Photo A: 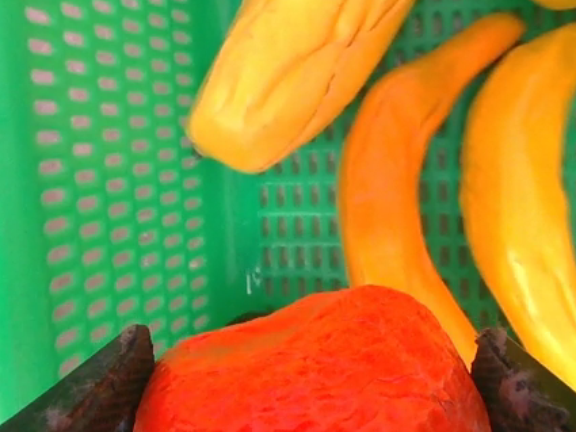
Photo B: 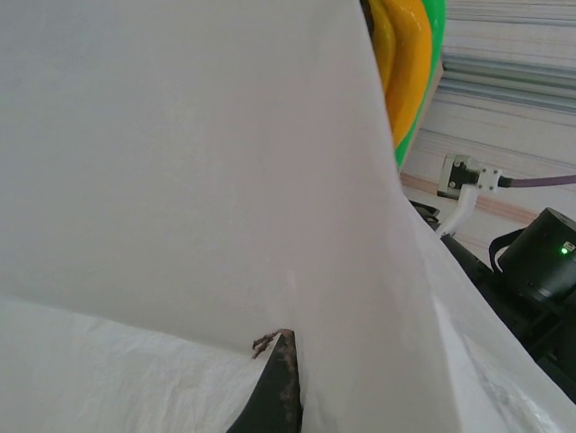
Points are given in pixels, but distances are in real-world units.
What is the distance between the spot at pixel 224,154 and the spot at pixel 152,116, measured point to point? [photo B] A straight line from the spot at pixel 224,154 to the spot at pixel 152,116 would be 4.0 centimetres long.
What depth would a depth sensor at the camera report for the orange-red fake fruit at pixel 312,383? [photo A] Relative to the camera, the orange-red fake fruit at pixel 312,383 sits at a depth of 7.3 centimetres.
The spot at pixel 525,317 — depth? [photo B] The estimated depth of the spot at pixel 525,317 from the camera is 30.9 centimetres.
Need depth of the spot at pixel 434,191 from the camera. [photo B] The spot at pixel 434,191 sits 81.5 centimetres from the camera.
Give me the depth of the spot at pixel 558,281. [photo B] Along the camera's viewing axis, the spot at pixel 558,281 is 28.5 centimetres out.
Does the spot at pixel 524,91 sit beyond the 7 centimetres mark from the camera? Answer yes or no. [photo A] yes
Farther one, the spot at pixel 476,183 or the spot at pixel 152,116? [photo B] Checking the spot at pixel 476,183 against the spot at pixel 152,116, the farther from the camera turns out to be the spot at pixel 476,183.
